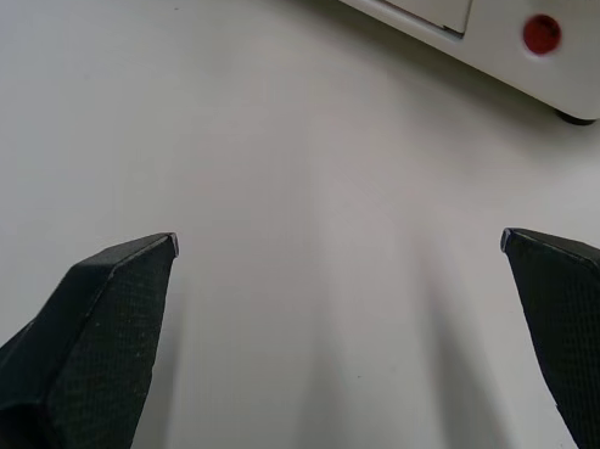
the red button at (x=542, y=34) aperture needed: 1.4 centimetres
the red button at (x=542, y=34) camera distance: 17.1 centimetres
